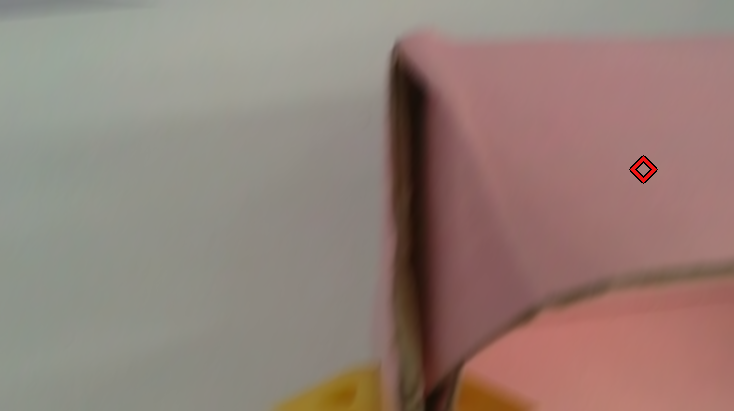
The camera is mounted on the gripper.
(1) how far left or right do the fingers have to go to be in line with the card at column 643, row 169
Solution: Roughly 2.4 cm to the right.
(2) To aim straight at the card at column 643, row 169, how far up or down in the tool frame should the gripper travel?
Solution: The card at column 643, row 169 is 4.6 cm up.
